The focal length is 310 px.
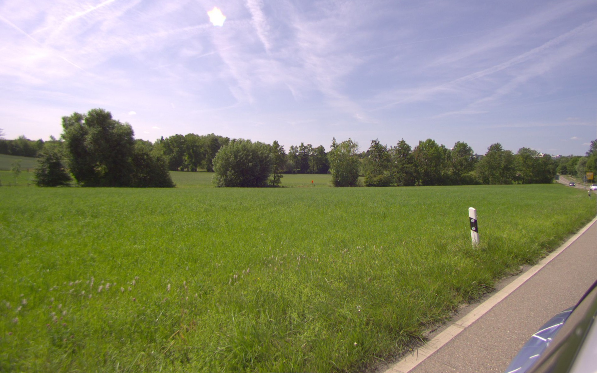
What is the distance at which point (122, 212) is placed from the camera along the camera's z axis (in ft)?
38.8

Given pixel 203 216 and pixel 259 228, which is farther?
pixel 203 216

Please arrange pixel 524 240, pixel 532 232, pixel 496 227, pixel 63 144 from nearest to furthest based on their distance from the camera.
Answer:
pixel 524 240, pixel 532 232, pixel 496 227, pixel 63 144

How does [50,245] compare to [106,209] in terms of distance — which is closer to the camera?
[50,245]

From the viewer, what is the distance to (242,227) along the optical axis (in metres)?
8.03

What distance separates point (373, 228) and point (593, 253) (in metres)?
4.69

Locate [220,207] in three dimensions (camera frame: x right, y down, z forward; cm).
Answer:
(-309, 98, 1286)

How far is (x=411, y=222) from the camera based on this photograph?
9.59 meters

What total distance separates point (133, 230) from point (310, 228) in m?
4.27

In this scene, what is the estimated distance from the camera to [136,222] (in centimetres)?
904

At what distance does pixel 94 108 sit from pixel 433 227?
6072cm

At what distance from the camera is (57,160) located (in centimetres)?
5157

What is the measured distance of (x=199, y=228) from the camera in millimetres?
7573

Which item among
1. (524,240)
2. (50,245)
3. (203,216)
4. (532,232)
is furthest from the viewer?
(203,216)

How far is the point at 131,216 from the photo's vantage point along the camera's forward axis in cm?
1063

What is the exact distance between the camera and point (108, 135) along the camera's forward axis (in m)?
52.9

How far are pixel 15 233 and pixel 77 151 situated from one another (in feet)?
190

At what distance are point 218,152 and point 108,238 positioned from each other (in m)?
66.7

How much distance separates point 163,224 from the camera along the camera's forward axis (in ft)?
26.6

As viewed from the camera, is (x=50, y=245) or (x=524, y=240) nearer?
(x=50, y=245)

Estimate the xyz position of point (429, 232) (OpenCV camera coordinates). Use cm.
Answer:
(369, 129, 841)

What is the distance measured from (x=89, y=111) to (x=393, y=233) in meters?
60.5

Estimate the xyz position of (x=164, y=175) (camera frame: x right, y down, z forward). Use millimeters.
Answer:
(-25296, -1450, 60119)
